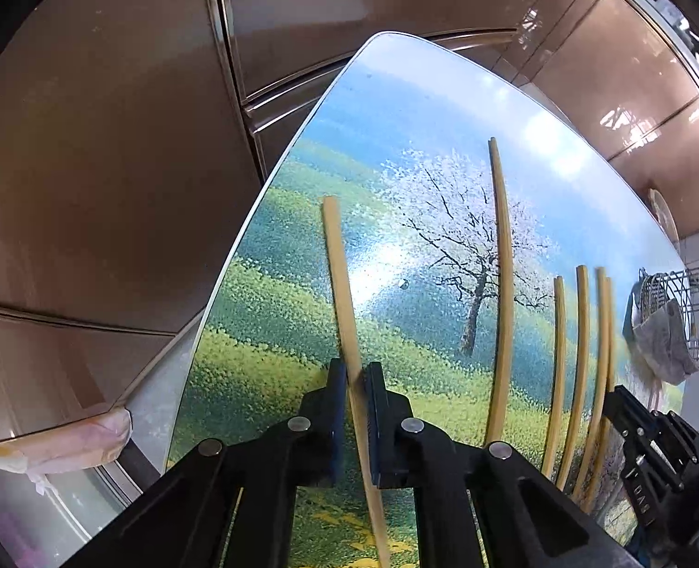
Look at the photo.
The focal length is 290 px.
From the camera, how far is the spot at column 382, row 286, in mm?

136

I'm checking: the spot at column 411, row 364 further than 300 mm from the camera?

No.

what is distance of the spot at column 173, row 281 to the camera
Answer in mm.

335

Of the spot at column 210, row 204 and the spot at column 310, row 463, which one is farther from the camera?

spot at column 210, row 204

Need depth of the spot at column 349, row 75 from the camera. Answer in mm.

162

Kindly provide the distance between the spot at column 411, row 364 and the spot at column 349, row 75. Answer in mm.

189

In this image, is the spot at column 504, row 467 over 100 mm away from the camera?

No.

